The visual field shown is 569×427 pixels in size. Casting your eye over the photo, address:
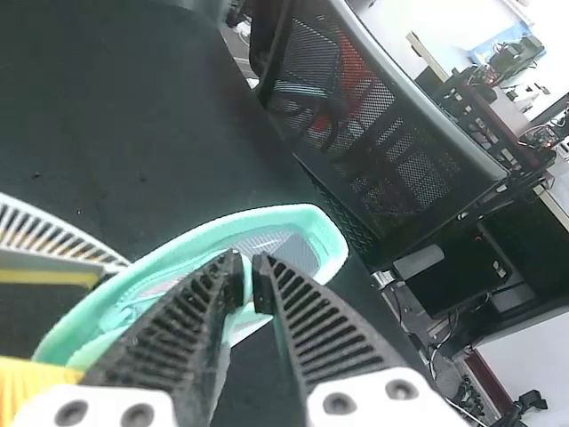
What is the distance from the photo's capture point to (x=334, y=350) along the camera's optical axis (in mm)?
88

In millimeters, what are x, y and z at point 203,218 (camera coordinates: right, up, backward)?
(-82, -11, -430)

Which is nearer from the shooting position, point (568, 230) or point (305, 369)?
point (305, 369)

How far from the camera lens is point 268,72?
0.69 meters

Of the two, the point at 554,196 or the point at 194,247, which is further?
the point at 554,196

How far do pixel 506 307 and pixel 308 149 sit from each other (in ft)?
4.04

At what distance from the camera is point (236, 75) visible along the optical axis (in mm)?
638

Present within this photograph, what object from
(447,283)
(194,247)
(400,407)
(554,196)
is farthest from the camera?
(447,283)

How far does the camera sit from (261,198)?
49.8 cm

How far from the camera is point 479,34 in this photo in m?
1.40

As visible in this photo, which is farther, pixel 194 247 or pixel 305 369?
pixel 194 247

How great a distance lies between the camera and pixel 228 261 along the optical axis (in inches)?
4.91

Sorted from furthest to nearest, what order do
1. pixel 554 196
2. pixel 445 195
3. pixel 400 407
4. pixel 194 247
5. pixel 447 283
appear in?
1. pixel 447 283
2. pixel 554 196
3. pixel 445 195
4. pixel 194 247
5. pixel 400 407

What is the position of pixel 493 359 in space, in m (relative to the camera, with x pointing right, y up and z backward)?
(0.810, -0.573, -1.532)

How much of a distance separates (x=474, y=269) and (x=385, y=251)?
38.03 inches

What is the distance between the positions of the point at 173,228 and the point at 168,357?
0.33 meters

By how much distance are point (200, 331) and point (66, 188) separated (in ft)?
1.06

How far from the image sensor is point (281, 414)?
13.73 inches

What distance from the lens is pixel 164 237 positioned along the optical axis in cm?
39.1

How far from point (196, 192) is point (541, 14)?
1325 mm

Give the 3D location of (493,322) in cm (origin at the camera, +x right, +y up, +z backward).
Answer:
(81.4, -43.4, -154.1)

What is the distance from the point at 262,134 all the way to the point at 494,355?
1426mm

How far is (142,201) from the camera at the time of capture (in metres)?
0.40
